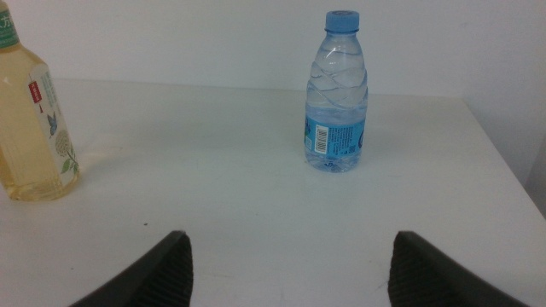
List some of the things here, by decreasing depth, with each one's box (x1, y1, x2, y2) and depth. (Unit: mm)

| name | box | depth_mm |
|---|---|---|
| clear plastic water bottle | [304, 11, 368, 172] | 383 |
| yellow drink bottle | [0, 0, 79, 200] | 368 |

